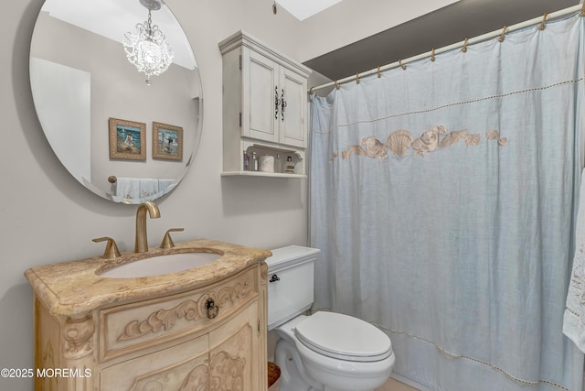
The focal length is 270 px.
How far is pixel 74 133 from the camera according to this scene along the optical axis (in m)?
0.97

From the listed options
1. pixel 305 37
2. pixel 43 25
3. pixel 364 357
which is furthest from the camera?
pixel 305 37

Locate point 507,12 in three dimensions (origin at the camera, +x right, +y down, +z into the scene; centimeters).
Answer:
(119, -101, 147)

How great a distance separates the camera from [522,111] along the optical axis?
131 cm

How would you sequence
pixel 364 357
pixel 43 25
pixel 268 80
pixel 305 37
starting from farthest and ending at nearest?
1. pixel 305 37
2. pixel 268 80
3. pixel 364 357
4. pixel 43 25

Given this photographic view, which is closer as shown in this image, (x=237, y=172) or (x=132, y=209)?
(x=132, y=209)

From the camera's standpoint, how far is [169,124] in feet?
4.03

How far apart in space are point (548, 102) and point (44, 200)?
214cm

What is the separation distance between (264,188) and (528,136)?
1420mm

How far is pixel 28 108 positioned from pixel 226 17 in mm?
1050

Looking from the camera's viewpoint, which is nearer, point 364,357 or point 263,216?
point 364,357

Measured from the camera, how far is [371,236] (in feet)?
5.92

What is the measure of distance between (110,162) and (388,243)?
5.16 feet

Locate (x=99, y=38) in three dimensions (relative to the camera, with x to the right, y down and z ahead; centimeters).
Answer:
(-74, -60, 103)

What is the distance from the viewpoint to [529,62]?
4.22 feet

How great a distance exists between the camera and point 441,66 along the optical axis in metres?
1.53

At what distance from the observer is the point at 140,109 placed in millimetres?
1137

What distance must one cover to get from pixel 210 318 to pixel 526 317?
1.48 meters

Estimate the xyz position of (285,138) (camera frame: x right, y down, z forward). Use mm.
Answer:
(-42, -347, 1631)

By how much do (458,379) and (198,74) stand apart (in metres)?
2.16

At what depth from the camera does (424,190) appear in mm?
1609

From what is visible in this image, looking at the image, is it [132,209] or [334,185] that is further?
[334,185]

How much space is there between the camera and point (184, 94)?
4.18 ft
